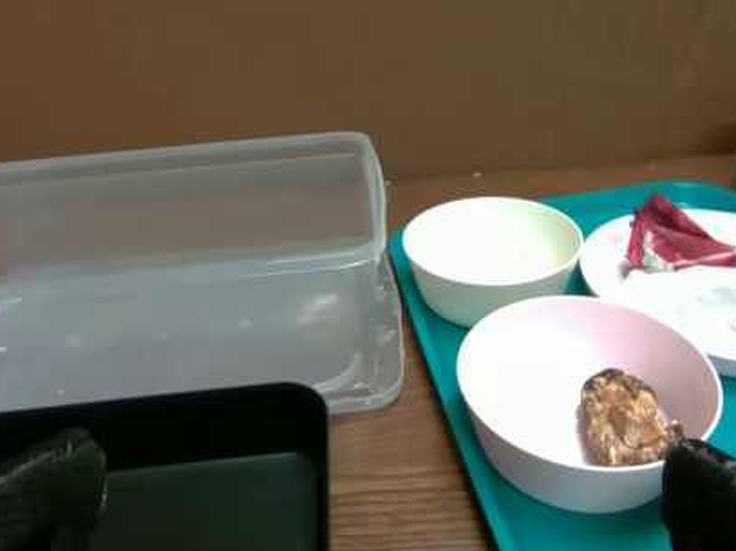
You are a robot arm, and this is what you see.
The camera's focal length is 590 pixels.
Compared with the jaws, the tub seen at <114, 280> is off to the left.
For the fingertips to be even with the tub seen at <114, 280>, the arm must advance 17.5 cm.
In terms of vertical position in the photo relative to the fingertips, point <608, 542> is further down.
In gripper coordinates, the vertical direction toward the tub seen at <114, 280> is down.
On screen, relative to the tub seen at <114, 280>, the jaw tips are lower.
